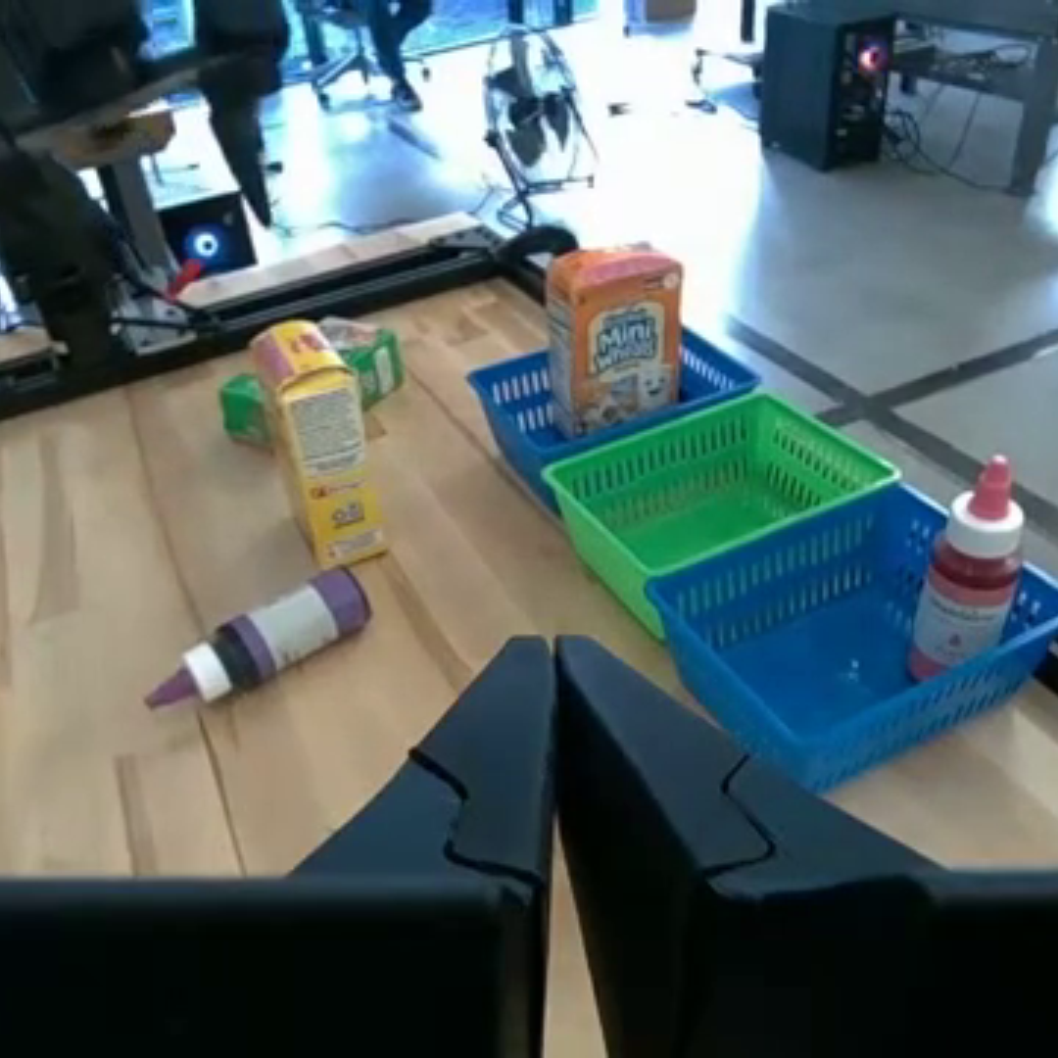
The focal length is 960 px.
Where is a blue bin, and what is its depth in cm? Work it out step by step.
Location: (786, 615)
Edge pixels: (823, 516), (928, 739)
Size in the image = √((928 - 823)² + (739 - 516)²) = 246 px
True size ≈ 11.6 cm
Distance = focal length × true size / size in the image = 960 × 11.6 / 246 = 45.3 cm
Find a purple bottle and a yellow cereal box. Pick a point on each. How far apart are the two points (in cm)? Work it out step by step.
Purple bottle: pixel (310, 618), depth ≈ 48.7 cm
Yellow cereal box: pixel (310, 383), depth ≈ 49.4 cm
Offset across the image ≈ 12.0 cm
Depth offset = 49.4 - 48.7 = 0.7 cm
Straight-line distance = √(offset across the image² + depth offset²) = √(12.0² + 0.7²) = 12.0 cm
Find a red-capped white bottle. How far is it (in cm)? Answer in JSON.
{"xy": [962, 615], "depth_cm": 40.2}
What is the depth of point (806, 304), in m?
2.604
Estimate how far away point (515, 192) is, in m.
3.354
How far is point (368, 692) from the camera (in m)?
0.479
